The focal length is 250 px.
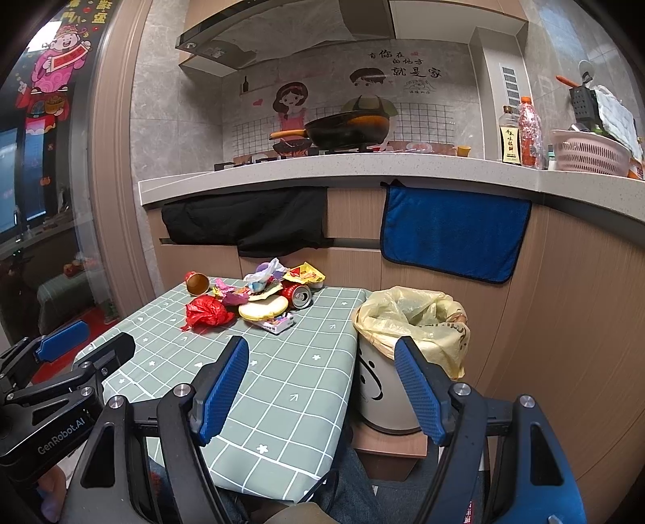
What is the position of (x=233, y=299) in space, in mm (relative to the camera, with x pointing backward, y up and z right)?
(-504, -57, -186)

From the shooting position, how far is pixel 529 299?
459mm

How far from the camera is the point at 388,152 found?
982 millimetres

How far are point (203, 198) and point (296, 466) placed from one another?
0.77m

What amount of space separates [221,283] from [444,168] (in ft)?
2.16

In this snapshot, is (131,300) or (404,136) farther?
(404,136)

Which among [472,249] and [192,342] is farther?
[472,249]

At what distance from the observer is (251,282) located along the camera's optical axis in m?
0.56

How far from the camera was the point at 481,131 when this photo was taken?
0.80m

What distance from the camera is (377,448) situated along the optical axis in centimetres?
46.6

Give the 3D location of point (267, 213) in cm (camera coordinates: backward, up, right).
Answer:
(-65.0, 16.2, -14.3)

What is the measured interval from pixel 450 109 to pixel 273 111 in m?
0.87

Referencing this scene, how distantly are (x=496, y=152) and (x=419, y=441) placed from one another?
993 millimetres

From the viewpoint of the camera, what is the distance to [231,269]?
0.79m

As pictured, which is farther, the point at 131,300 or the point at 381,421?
the point at 131,300

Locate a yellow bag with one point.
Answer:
(410, 318)

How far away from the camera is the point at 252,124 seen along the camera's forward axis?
113.7cm

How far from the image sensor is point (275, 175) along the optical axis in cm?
59.4
